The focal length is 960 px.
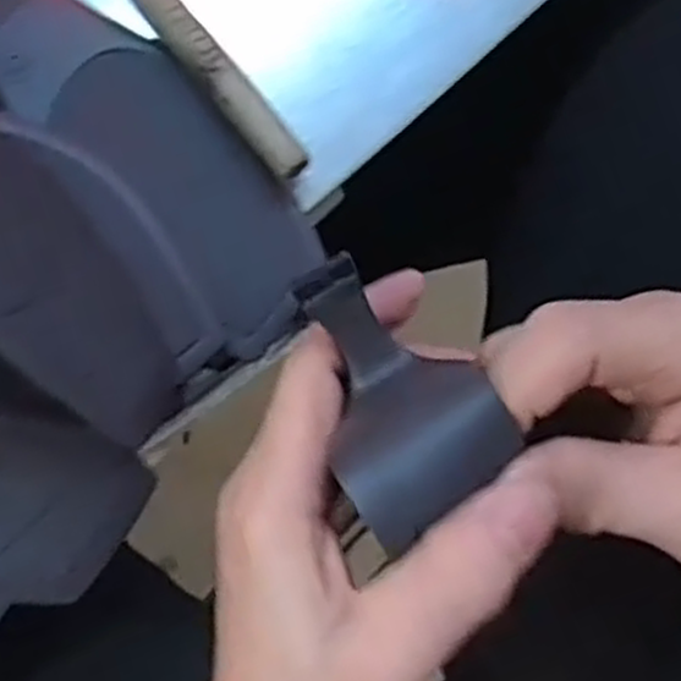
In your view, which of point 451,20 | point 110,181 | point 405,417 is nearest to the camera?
point 405,417

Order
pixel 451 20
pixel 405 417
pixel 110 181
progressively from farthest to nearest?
pixel 451 20
pixel 110 181
pixel 405 417

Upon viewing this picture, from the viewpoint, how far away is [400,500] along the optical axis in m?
0.241

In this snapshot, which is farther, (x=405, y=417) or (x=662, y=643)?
(x=662, y=643)

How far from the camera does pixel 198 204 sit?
13.37 inches

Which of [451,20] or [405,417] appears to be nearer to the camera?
[405,417]

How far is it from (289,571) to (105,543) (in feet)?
0.292

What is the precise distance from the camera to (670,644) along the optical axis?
35.5 cm

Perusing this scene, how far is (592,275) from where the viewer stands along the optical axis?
0.504 m

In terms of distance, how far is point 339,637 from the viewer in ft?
0.807

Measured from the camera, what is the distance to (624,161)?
488 mm

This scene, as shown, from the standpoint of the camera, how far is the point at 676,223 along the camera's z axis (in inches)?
19.17

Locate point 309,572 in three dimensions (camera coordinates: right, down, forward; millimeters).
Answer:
(-8, 59, 258)

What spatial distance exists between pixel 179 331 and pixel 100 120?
0.269ft

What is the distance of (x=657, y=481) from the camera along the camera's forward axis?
252 mm

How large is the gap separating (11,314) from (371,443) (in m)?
0.106

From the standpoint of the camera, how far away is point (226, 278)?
1.114 ft

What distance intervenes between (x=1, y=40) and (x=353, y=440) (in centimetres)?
19.3

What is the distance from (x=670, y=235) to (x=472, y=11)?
0.188m

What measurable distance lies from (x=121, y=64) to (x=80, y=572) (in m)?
0.178

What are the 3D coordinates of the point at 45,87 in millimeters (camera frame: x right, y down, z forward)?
(-104, -90, 332)

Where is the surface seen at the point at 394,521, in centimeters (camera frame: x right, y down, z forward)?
(1.3, 4.3, 23.9)
